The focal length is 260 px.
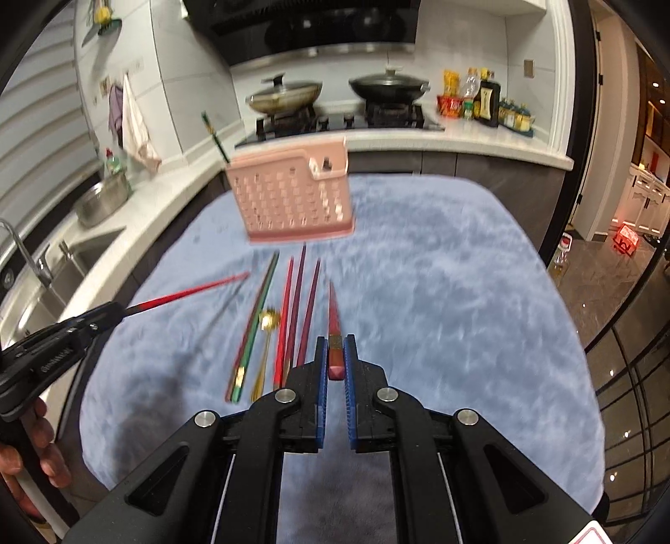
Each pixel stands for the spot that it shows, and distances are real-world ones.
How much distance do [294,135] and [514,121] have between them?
0.965 m

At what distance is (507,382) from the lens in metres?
0.205

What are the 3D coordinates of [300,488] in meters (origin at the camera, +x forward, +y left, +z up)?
(0.168, 0.031, -0.177)

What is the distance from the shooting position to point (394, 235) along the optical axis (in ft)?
1.275

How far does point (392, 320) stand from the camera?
0.932ft

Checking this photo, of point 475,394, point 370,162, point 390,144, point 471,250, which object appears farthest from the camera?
point 370,162

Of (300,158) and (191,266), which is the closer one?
(300,158)

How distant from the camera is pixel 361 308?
302mm

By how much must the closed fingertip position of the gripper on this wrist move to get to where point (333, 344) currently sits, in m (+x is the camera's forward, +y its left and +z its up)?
(-0.007, 0.003, 0.006)

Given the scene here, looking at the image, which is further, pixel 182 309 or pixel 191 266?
pixel 191 266

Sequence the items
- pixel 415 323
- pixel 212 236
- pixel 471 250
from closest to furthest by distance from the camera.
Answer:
1. pixel 415 323
2. pixel 471 250
3. pixel 212 236

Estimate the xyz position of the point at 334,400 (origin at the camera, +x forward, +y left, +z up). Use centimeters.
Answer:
(22.8, 0.2, -11.3)

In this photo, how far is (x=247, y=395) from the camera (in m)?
0.239

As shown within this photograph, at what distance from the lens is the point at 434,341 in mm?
257

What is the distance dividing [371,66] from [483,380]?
1335 mm

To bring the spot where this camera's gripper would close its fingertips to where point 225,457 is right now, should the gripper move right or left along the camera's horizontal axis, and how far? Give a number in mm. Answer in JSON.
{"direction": "left", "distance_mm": 33}

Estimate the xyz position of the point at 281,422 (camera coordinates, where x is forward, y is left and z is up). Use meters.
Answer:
(0.067, 0.016, -0.041)

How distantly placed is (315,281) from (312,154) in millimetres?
202

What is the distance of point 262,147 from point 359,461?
86.5 cm

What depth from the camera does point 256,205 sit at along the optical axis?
38.7 cm

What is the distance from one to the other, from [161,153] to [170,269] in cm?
64.6

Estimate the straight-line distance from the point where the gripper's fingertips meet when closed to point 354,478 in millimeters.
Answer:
136

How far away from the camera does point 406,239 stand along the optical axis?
1.238 ft

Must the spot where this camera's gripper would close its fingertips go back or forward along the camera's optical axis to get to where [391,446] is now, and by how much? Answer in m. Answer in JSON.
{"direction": "back", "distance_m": 0.068}

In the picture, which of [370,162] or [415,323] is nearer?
[415,323]

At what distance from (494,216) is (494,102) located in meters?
0.792

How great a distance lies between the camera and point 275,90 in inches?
30.64
